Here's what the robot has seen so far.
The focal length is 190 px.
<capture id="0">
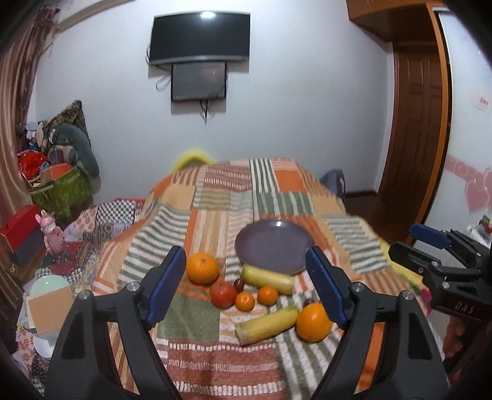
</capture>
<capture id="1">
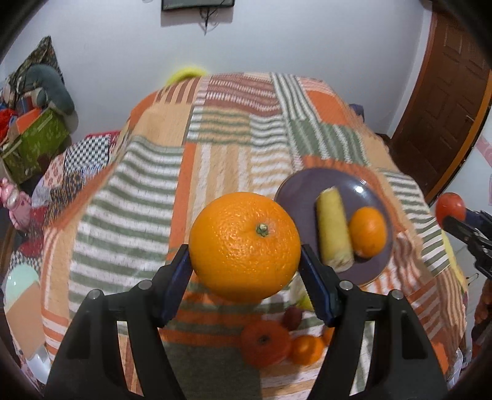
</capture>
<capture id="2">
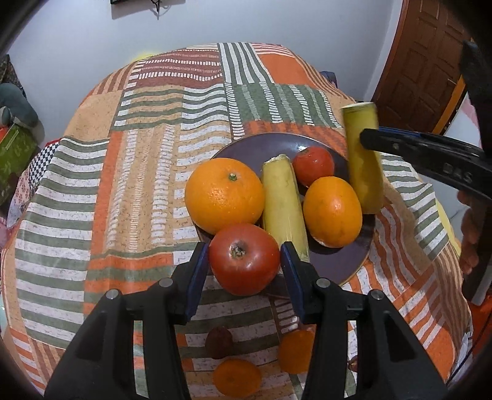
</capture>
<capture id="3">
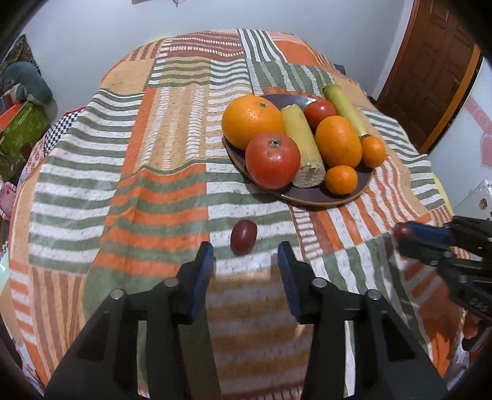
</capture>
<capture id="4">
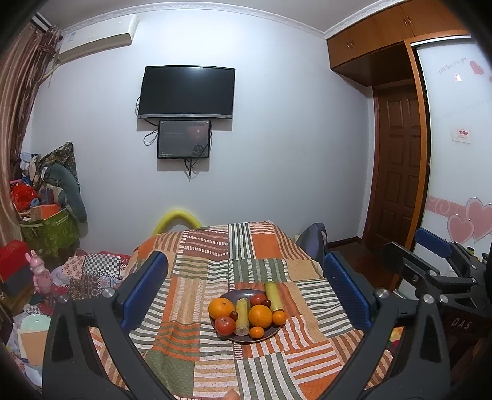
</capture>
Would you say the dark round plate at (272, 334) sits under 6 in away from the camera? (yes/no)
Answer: no
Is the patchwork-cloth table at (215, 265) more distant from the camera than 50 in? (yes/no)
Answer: no
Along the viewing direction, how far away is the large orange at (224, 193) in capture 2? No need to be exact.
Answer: 5 in
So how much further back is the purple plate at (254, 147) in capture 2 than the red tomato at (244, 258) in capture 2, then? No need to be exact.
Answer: 5 in
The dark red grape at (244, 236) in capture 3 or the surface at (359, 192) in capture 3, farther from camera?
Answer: the surface at (359, 192) in capture 3
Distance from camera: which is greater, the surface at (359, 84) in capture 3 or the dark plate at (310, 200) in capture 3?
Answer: the surface at (359, 84) in capture 3
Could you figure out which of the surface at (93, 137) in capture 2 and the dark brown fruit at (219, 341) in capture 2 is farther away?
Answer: the surface at (93, 137) in capture 2
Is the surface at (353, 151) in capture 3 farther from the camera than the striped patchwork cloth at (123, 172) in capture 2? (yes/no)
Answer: no
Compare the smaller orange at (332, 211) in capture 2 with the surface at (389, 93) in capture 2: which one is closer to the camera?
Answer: the smaller orange at (332, 211) in capture 2
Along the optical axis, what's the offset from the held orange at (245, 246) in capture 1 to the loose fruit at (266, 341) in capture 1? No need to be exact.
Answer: 1 in
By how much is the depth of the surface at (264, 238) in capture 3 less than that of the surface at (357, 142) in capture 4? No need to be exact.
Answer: 66 in
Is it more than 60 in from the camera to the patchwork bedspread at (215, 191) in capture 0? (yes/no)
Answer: no
